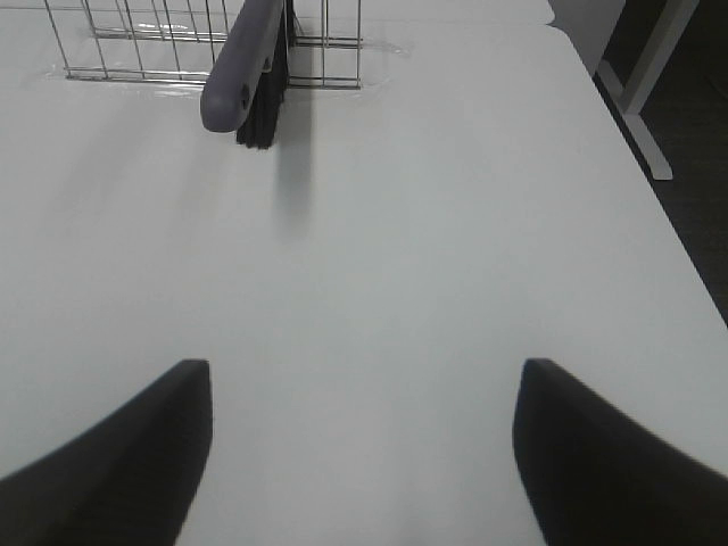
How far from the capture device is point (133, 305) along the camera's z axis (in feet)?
1.347

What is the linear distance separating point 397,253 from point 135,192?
22.7 cm

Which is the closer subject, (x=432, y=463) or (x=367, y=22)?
(x=432, y=463)

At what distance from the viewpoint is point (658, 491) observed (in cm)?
7.2

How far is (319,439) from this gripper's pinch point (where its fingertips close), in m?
0.250

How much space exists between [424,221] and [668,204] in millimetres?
1257

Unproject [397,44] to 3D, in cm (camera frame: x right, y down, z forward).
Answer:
(3.9, -24.0, 65.8)

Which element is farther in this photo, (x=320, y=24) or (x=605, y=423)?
(x=320, y=24)

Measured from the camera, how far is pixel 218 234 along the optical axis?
45.8 cm

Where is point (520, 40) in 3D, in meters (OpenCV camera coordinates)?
(0.185, -0.252, 0.678)

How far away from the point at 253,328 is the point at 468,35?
0.463m

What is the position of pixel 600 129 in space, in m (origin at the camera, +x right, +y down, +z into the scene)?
(0.237, -0.125, 0.575)

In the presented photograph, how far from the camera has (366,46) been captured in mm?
653

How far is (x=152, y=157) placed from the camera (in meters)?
0.514

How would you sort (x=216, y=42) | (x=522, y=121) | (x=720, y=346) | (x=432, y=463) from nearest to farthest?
(x=432, y=463) → (x=720, y=346) → (x=522, y=121) → (x=216, y=42)

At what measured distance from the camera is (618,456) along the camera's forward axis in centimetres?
8.2

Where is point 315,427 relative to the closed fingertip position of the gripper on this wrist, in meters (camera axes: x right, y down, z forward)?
(-0.031, 0.078, 0.239)

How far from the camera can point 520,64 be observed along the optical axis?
645mm

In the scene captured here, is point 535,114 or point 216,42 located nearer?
point 535,114

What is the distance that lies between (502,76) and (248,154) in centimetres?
29.5

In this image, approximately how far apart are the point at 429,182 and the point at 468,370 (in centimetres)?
18.9

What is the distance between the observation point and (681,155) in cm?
162.6

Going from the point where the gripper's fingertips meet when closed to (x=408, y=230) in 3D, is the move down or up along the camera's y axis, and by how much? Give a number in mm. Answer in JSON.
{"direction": "up", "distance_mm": 51}

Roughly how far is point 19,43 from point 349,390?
21.08 inches

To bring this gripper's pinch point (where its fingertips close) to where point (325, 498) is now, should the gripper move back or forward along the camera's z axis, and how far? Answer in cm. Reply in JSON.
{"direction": "forward", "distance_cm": 21.1}

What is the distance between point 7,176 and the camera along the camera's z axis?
0.487 metres

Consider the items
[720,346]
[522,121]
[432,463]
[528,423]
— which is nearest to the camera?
[528,423]
